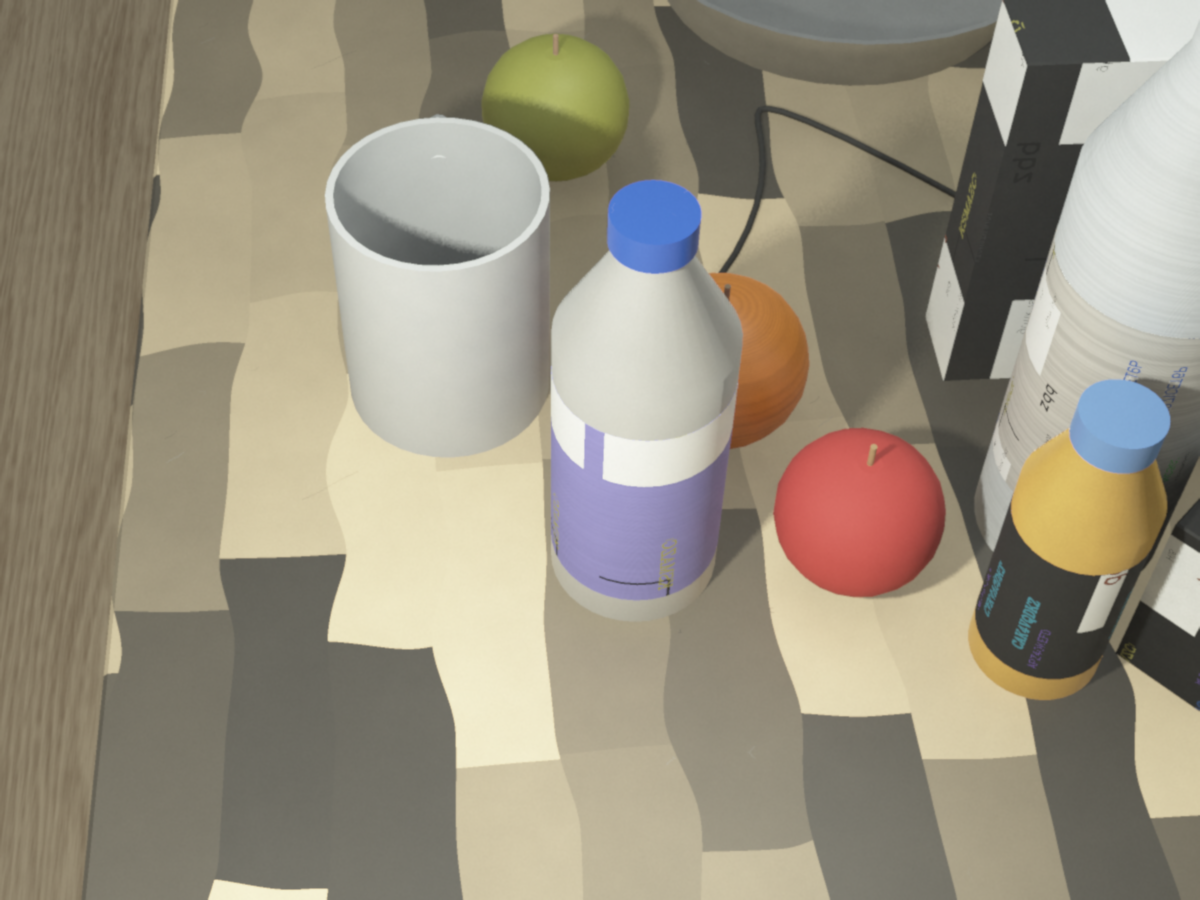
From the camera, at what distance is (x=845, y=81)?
2.937ft

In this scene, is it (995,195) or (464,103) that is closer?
(995,195)

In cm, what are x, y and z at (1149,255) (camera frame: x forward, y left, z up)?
(56.8, -17.7, 6.3)

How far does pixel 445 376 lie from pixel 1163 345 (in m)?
0.27

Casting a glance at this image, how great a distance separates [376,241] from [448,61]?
0.20 metres

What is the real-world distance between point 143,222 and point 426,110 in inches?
40.24

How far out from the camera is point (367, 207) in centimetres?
72.3

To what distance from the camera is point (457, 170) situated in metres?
0.73

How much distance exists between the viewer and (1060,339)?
0.62 m

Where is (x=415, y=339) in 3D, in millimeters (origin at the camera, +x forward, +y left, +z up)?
(686, 72, 43)

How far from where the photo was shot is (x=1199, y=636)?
25.49 inches

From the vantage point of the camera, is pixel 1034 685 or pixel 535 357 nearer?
pixel 1034 685

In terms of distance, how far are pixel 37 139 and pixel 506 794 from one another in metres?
1.46

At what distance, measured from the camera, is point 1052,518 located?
602mm

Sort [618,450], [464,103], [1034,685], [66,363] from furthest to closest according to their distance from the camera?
1. [66,363]
2. [464,103]
3. [1034,685]
4. [618,450]

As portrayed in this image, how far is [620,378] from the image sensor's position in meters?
0.59

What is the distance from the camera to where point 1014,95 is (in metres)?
0.66

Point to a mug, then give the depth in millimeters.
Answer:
(443, 323), 678 millimeters
